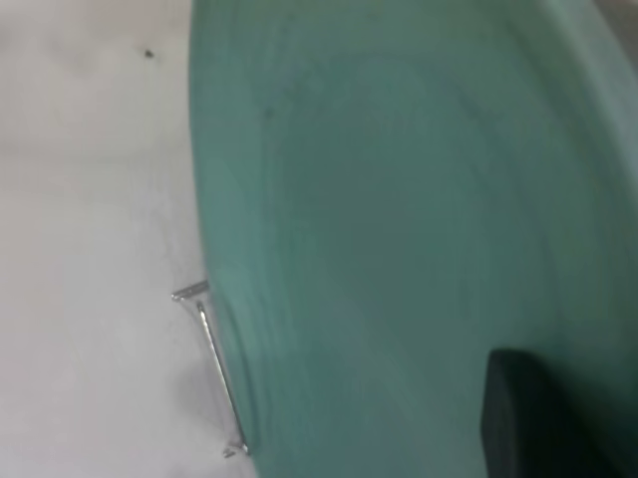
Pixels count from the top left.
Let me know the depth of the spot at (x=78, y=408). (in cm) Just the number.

30.9

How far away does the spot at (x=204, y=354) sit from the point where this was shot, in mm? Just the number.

327

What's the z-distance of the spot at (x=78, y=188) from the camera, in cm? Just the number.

32.8

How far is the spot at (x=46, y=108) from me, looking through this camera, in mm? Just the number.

331

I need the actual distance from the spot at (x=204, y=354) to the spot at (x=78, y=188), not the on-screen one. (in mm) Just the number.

112

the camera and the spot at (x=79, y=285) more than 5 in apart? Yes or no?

yes

